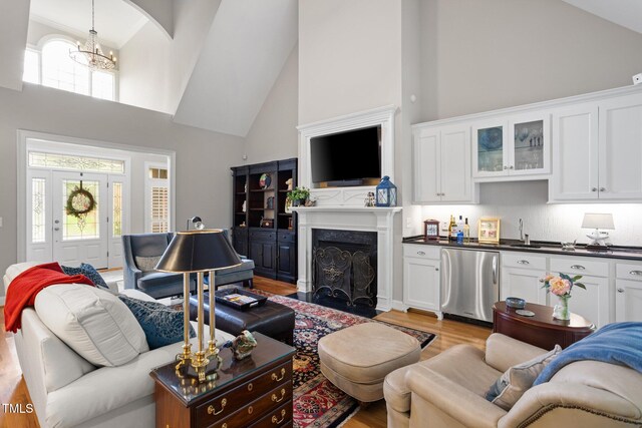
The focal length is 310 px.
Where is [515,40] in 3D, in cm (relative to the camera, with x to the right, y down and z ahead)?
(243, -218, 392)

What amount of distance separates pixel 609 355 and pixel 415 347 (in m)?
1.41

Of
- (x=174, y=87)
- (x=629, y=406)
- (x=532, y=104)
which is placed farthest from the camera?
(x=174, y=87)

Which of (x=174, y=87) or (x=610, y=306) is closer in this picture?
(x=610, y=306)

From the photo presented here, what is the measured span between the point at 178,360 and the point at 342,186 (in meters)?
3.65

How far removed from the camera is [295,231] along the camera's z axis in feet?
19.0

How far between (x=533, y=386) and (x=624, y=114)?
3260mm

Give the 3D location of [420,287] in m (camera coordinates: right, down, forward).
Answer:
(1.30, 0.96, 4.09)

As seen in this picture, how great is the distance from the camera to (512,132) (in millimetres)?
3660

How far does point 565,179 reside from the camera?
131 inches

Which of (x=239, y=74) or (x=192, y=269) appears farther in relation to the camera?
(x=239, y=74)

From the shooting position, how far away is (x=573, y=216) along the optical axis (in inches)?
140

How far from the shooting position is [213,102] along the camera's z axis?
643 centimetres

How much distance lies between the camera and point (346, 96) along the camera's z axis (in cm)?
473

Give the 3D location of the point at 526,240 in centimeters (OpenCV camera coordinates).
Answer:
(241, 31, 368)

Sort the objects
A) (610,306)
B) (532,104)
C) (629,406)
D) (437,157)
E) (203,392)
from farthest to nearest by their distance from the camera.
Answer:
(437,157) > (532,104) > (610,306) > (203,392) > (629,406)

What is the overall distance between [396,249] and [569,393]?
335 centimetres

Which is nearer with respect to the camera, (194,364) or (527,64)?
(194,364)

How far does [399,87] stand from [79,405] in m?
4.33

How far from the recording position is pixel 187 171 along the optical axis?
21.4ft

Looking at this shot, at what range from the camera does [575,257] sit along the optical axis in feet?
10.2

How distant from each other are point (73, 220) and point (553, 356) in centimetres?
837

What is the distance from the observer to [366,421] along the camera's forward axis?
205cm
